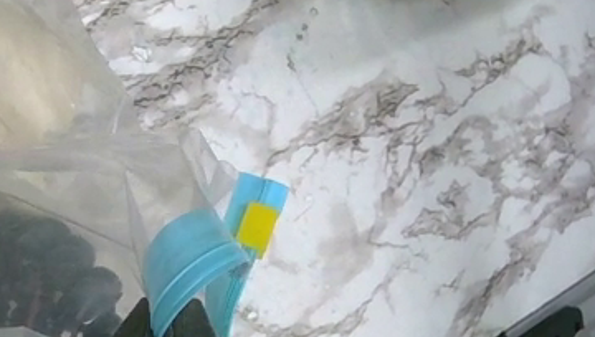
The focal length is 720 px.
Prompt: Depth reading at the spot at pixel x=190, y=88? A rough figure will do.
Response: ~39 centimetres

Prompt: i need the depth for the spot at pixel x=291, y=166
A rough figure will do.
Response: ~44 centimetres

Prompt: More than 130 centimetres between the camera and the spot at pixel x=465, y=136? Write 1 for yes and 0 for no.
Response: 0

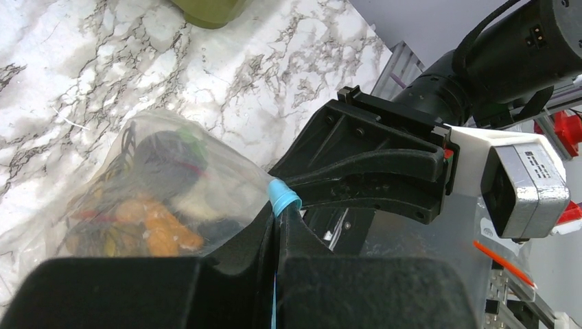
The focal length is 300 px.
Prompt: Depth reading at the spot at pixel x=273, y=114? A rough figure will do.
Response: ~47 centimetres

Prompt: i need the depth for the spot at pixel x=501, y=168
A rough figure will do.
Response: ~17 centimetres

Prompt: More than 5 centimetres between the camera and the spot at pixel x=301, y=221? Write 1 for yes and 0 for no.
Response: 1

